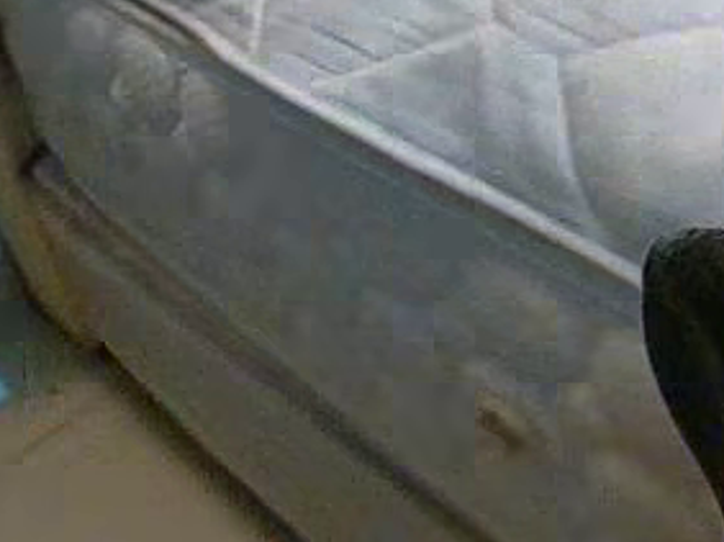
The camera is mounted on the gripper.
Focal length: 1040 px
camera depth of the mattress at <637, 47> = 36 centimetres
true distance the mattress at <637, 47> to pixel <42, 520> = 75 centimetres
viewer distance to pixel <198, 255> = 61 centimetres
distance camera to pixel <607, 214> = 34 centimetres
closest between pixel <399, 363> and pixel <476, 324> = Pixel <476, 324>
